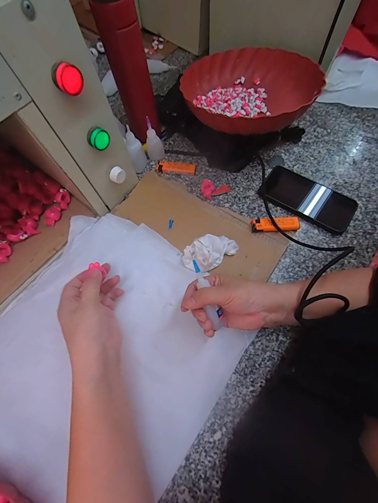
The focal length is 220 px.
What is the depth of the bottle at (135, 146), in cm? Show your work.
Endpoints: (126, 125), (142, 171)
Actual span: about 9.8 cm
Span in pixels = sqrt((142 - 126)^2 + (171 - 125)^2) = 49 px
Depth = focal length * actual span / span in pixels = 220 * 9.8 / 49 = 44.0 cm
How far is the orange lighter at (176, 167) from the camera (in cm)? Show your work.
Endpoints: (156, 166), (195, 169)
Actual span: about 8.3 cm
Span in pixels = sqrt((195 - 156)^2 + (169 - 166)^2) = 39 px
Depth = focal length * actual span / span in pixels = 220 * 8.3 / 39 = 46.8 cm
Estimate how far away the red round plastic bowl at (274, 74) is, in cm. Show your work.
Endpoints: (179, 86), (324, 85)
Actual span: about 27.9 cm
Span in pixels = sqrt((324 - 179)^2 + (86 - 85)^2) = 145 px
Depth = focal length * actual span / span in pixels = 220 * 27.9 / 145 = 42.3 cm
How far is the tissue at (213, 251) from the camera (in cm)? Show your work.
Endpoints: (186, 267), (228, 238)
Actual span: about 8.3 cm
Span in pixels = sqrt((228 - 186)^2 + (267 - 238)^2) = 51 px
Depth = focal length * actual span / span in pixels = 220 * 8.3 / 51 = 35.8 cm
